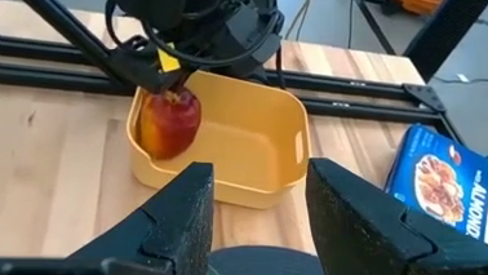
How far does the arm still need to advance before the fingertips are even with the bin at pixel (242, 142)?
40.4 centimeters

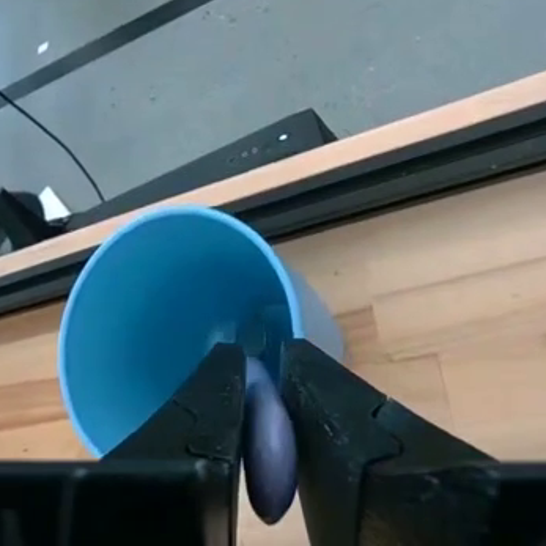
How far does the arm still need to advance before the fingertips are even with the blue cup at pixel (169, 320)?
7.3 centimeters

